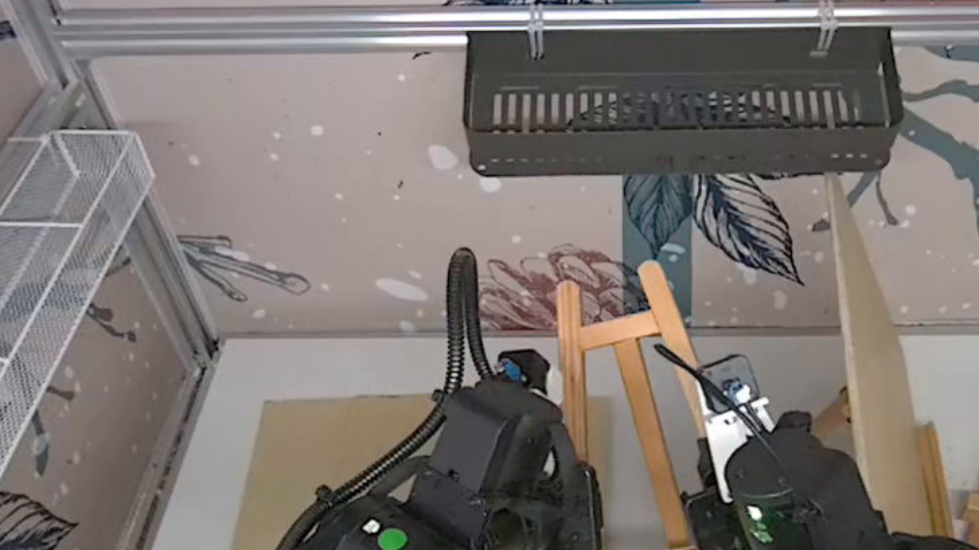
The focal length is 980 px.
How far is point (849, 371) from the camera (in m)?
0.763
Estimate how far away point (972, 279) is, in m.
1.219
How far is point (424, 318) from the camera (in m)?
1.257
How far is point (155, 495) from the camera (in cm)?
114.6
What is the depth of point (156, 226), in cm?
112.6
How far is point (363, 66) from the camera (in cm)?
100.5
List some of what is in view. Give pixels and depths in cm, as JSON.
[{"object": "horizontal aluminium rail", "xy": [826, 31], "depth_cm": 91.6}, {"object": "black hanging basket", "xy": [553, 102], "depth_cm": 107.8}]
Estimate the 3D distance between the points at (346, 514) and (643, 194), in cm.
68.8
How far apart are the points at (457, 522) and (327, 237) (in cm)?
70.6
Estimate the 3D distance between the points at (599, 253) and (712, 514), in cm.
61.5
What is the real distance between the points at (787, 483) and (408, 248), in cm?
77.0
